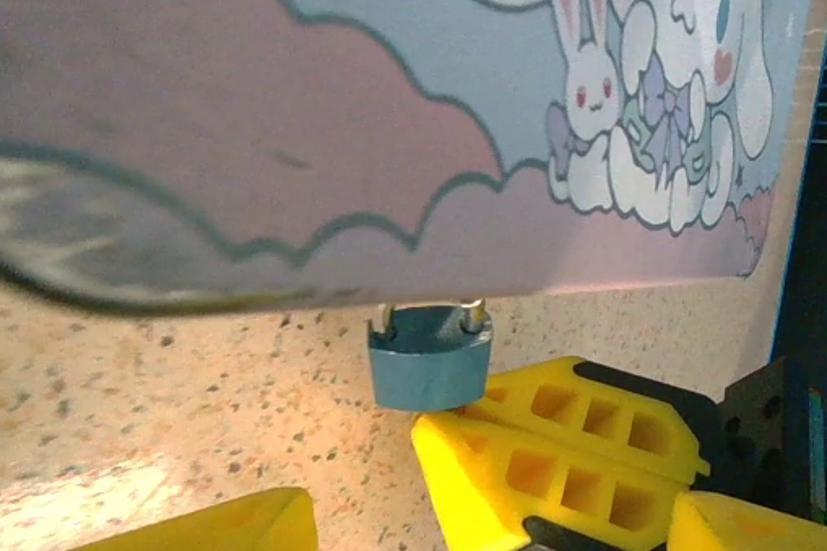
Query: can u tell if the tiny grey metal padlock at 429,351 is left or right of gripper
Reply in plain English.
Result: Aligning the TCP with the tiny grey metal padlock at 429,351 requires a shift to the left.
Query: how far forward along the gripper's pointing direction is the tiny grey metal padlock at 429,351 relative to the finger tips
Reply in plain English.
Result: The approach-axis offset between the TCP and the tiny grey metal padlock at 429,351 is 0.035 metres.
